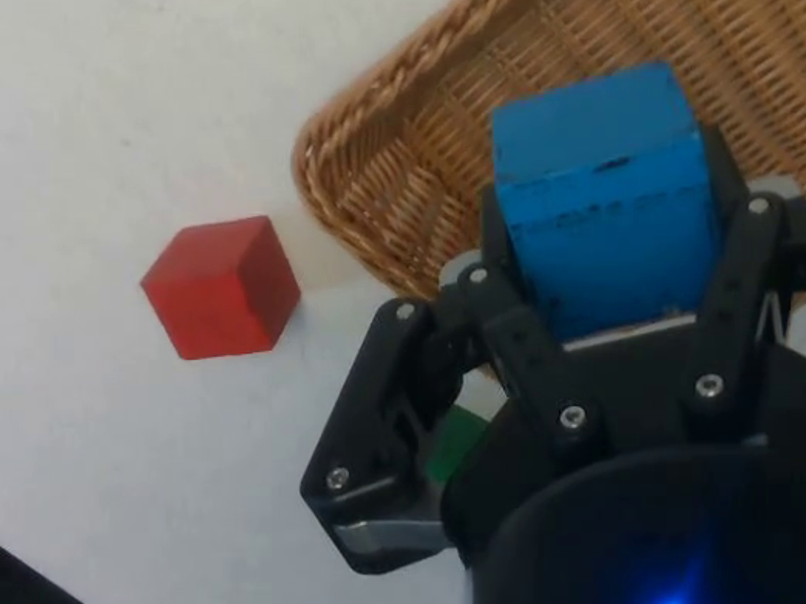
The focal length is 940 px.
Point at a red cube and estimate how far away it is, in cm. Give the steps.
Position in the image: (221, 289)
Endpoints: (148, 302), (296, 278)
Size in pixels = √((296 - 148)² + (302 - 278)²) = 150 px
Physical size ≈ 7.4 cm
Distance = focal length × physical size / size in pixels = 940 × 7.4 / 150 = 46.4 cm
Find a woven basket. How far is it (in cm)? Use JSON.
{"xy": [741, 78], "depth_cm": 39.0}
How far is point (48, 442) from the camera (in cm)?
58.9
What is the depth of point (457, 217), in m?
0.43
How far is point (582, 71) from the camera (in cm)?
39.4
